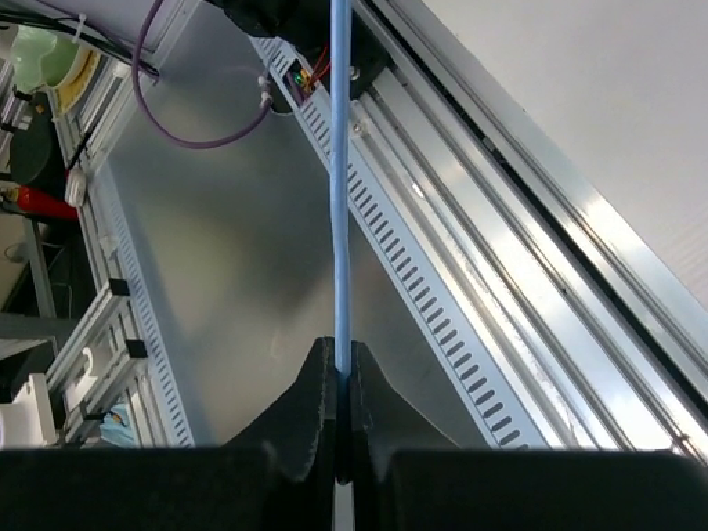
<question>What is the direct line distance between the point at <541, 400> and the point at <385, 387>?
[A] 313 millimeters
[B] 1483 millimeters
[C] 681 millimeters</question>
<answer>[A] 313 millimeters</answer>
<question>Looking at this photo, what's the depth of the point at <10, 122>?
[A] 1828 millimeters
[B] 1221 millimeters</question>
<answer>[B] 1221 millimeters</answer>
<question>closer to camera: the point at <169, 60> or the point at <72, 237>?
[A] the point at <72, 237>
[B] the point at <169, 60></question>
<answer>[B] the point at <169, 60></answer>
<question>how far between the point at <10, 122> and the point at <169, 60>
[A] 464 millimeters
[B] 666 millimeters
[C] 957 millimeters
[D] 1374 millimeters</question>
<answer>[B] 666 millimeters</answer>
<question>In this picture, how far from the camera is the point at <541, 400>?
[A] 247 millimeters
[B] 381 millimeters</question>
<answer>[B] 381 millimeters</answer>
